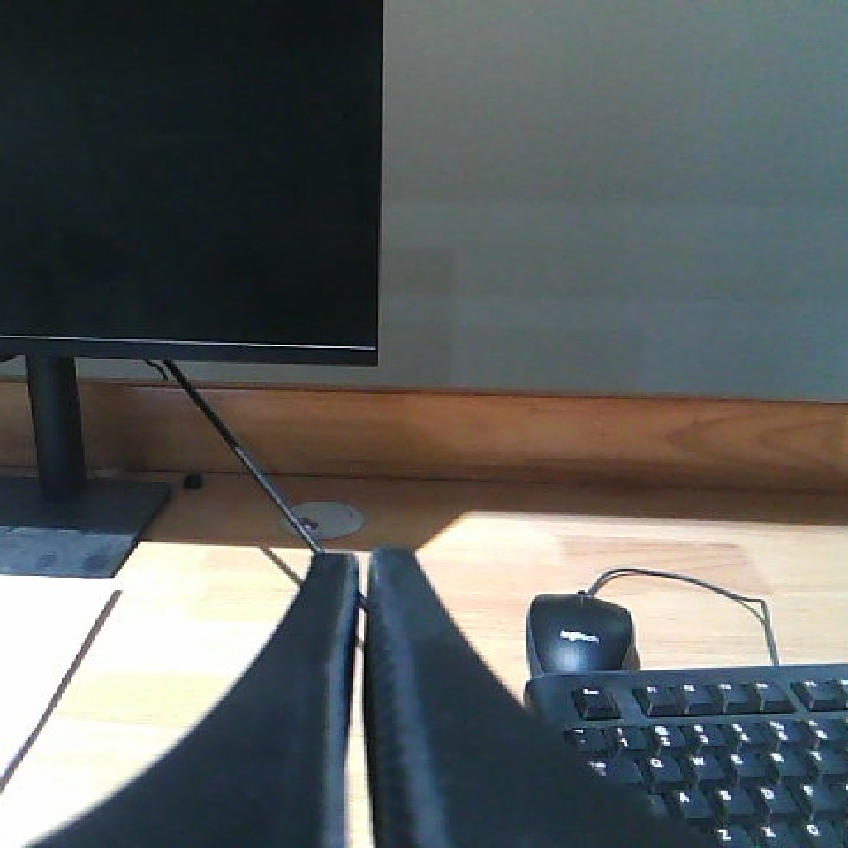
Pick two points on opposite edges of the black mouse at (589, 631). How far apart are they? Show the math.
Actual size ≈ 5.8 cm
Endpoints: (527, 636), (633, 629)
Size in the image = sqrt((633 - 527)^2 + (636 - 629)^2) = 106 px
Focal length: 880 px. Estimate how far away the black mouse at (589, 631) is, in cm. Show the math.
Distance from the camera = focal length * actual size / size in the image = 880 * 5.8 / 106 = 48.2 cm
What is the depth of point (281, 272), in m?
0.55
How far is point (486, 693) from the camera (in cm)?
8.2
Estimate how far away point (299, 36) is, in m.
0.52
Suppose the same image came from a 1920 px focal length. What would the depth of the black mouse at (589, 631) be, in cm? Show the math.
Distance from the camera = focal length * actual size / size in the image = 1920 * 5.8 / 106 = 105.1 cm
